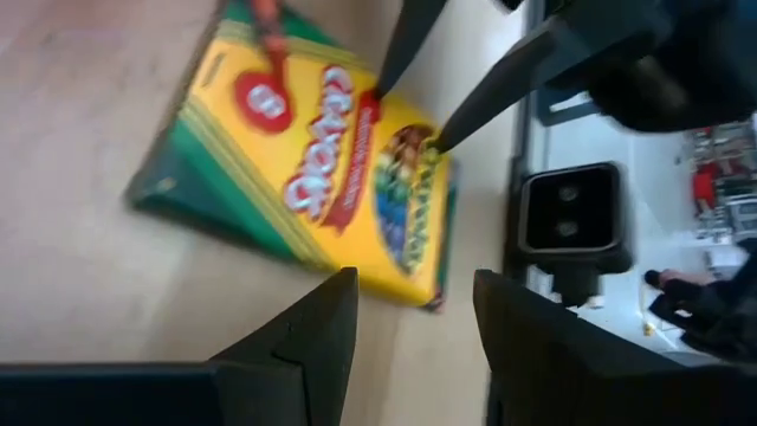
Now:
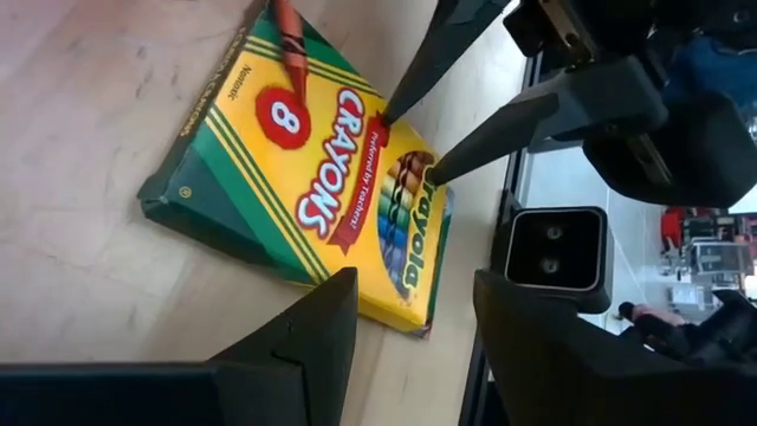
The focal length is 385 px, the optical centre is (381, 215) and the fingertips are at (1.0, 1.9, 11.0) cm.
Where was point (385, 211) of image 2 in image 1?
[382, 188]
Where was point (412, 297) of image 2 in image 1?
[417, 274]
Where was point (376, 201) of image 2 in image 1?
[372, 179]
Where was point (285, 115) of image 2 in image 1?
[266, 99]
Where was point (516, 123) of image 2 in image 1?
[514, 72]
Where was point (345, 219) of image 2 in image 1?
[339, 200]
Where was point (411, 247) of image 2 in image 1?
[413, 223]
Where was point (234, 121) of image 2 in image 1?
[212, 109]
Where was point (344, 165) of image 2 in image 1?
[334, 144]
